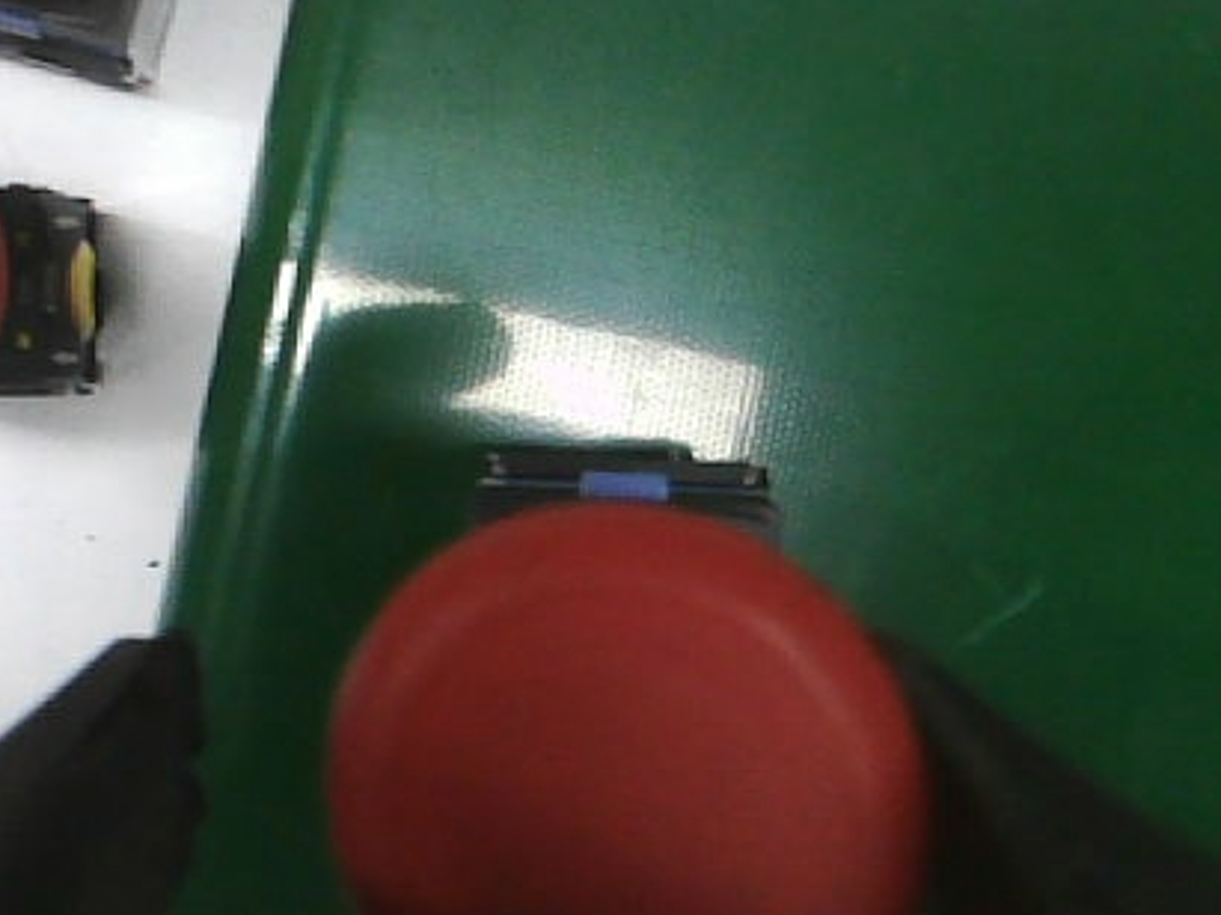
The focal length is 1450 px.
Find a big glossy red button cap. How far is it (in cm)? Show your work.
Pixel: (628, 788)
Edges: (331, 803), (925, 803)
Apparent span = 925 - 331 = 594 px
True span ~ 4.1 cm
Depth = focal length * true span / apparent span = 1450 * 4.1 / 594 = 10.0 cm
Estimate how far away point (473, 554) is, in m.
0.10
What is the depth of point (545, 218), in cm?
16.8
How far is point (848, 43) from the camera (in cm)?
17.1
